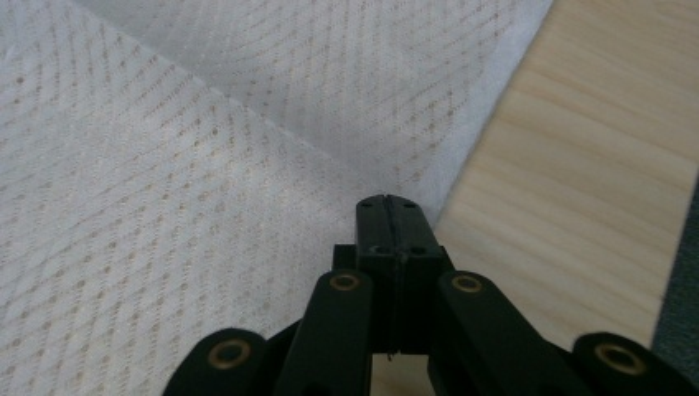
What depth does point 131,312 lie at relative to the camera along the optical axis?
0.108 m

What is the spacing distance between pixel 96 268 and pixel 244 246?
0.049 m

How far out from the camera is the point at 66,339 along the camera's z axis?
11.9 centimetres

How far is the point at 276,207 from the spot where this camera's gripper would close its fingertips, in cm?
3.8

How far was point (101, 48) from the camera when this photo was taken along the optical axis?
14.9cm

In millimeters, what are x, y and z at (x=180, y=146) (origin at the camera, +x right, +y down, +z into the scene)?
(-68, -21, 145)

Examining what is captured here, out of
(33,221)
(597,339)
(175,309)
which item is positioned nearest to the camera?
(597,339)

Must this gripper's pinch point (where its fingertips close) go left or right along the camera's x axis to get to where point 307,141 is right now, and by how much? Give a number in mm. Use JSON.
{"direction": "left", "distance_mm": 27}

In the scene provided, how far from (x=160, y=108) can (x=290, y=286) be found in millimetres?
95

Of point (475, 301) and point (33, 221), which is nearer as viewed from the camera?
point (475, 301)

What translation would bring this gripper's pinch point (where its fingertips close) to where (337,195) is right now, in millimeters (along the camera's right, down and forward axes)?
(-13, -7, 23)

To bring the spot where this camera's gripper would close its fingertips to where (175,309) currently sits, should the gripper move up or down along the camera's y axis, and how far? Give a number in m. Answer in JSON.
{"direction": "down", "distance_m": 0.026}

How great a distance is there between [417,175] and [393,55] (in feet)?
0.186

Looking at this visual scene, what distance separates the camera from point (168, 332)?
100mm

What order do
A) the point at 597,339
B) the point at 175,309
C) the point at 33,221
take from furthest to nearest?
the point at 33,221, the point at 175,309, the point at 597,339

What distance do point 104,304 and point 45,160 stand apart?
62 mm

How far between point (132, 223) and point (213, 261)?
0.032m

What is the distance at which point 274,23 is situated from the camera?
6.19 inches

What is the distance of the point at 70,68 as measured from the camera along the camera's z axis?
14.6cm

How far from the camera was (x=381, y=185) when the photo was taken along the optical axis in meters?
0.141

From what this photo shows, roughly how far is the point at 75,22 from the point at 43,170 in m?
0.064

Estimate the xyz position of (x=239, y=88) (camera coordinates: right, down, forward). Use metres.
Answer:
(-0.048, -0.048, 0.156)

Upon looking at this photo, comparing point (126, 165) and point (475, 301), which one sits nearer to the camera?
point (475, 301)

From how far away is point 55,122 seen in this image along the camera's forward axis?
142 millimetres

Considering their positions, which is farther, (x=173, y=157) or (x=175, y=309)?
(x=173, y=157)

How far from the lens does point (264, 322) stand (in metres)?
0.105

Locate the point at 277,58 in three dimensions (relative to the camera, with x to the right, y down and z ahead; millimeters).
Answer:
(-31, -61, 158)
